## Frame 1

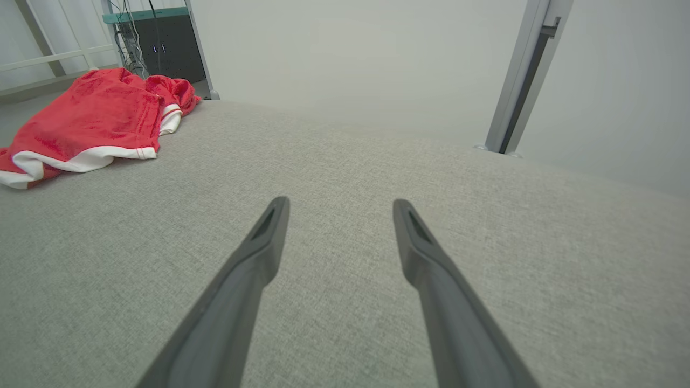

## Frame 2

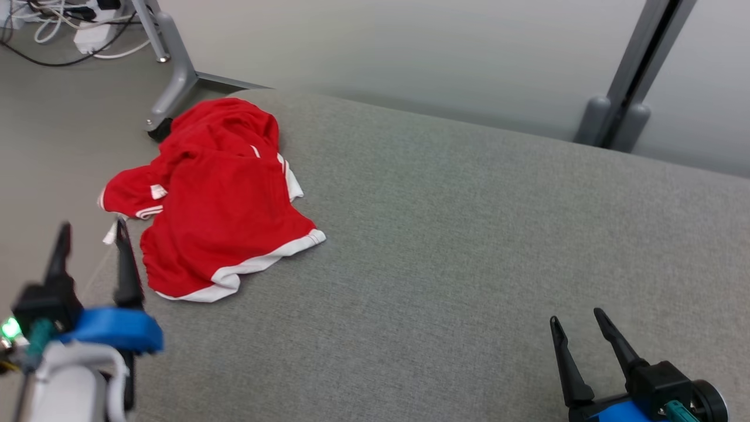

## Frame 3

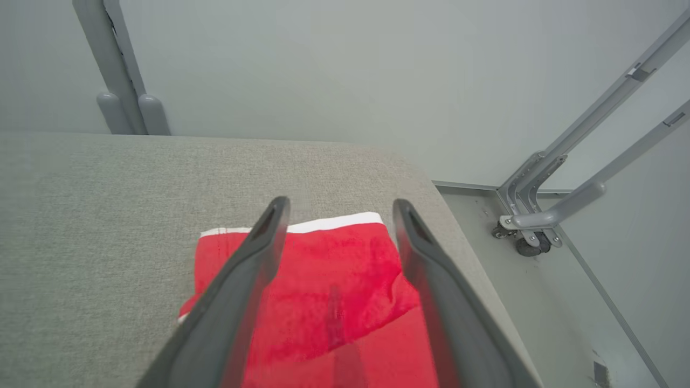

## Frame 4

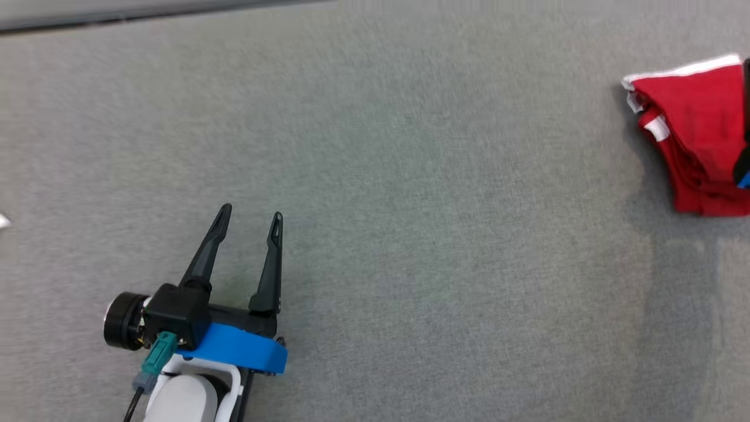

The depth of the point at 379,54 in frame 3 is 0.493 m.
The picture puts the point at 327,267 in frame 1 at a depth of 0.179 m.
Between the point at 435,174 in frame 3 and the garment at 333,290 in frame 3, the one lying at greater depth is the point at 435,174 in frame 3.
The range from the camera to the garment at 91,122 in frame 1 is 0.307 m.
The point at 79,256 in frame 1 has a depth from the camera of 0.197 m.
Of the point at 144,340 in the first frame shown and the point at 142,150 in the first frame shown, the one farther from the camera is the point at 142,150 in the first frame shown.
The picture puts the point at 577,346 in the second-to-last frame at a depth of 0.601 m.
